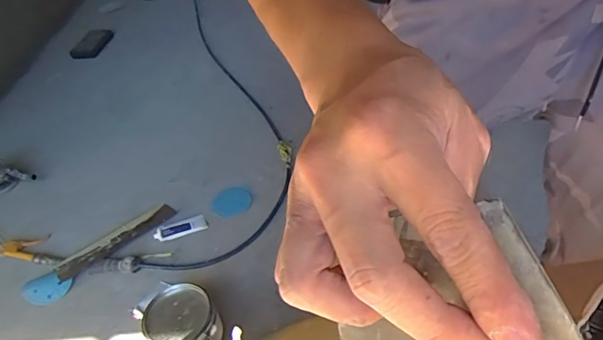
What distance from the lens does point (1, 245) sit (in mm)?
1196

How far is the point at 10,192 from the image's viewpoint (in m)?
1.309

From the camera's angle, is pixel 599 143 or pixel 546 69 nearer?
pixel 546 69

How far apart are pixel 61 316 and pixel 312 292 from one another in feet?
3.513

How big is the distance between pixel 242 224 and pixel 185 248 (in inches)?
6.26

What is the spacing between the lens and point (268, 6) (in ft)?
0.989

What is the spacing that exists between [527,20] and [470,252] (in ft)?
1.160

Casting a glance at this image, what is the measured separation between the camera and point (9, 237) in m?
1.223

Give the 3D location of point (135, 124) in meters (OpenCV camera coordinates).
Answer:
(-0.626, -0.170, 1.693)

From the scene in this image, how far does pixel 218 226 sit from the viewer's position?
1215 millimetres

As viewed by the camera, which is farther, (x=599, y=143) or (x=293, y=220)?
(x=599, y=143)

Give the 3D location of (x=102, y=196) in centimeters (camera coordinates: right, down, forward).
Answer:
(-59.3, 7.8, 133.9)

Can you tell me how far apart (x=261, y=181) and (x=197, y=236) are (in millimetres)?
259

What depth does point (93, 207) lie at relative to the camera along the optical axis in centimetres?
130.0

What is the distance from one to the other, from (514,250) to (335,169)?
65 millimetres

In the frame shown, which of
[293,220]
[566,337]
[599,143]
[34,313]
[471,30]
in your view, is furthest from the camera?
[34,313]

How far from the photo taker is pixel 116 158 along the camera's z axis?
1507 mm

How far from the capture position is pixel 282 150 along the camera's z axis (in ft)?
4.639

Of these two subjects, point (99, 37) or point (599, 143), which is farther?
point (99, 37)

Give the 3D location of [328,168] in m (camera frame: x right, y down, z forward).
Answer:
(0.010, -0.001, 0.164)

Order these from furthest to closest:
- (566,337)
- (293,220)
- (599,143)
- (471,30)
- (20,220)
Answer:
1. (20,220)
2. (599,143)
3. (471,30)
4. (293,220)
5. (566,337)

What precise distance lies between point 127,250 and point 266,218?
1.188 feet

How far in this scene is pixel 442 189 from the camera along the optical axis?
148mm
